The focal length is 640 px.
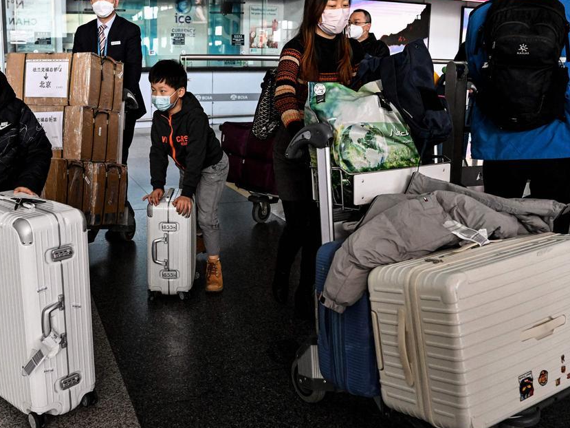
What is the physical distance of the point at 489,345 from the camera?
177 centimetres

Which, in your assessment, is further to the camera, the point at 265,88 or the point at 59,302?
the point at 265,88

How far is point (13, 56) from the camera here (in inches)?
168

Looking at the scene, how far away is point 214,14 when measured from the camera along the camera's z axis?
1231cm

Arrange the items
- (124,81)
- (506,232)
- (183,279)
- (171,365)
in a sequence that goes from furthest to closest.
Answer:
(124,81)
(183,279)
(171,365)
(506,232)

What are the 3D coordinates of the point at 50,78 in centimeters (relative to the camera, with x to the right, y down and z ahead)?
(-150, -87, 410)

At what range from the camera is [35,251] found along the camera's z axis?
2.10 m

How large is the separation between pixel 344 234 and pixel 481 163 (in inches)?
122

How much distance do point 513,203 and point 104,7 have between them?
3.41m

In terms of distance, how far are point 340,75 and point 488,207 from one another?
1167 millimetres

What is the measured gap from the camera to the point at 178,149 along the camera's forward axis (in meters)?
3.64

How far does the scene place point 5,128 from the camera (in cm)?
272

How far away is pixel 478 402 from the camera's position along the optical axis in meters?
1.75

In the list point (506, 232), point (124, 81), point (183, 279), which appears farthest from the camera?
point (124, 81)

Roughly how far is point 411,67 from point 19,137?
1691 mm

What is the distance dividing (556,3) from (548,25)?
0.47ft

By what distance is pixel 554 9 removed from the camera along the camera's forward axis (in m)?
2.69

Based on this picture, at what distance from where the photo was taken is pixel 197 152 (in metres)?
3.54

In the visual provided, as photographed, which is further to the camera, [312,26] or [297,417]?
[312,26]

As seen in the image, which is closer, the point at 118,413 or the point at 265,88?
the point at 118,413

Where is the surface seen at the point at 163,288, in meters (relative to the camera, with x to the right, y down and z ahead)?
(-0.67, 0.41, 3.56)

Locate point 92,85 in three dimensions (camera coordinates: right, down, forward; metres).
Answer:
(-1.23, -0.82, 4.09)

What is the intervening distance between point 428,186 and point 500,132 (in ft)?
2.66
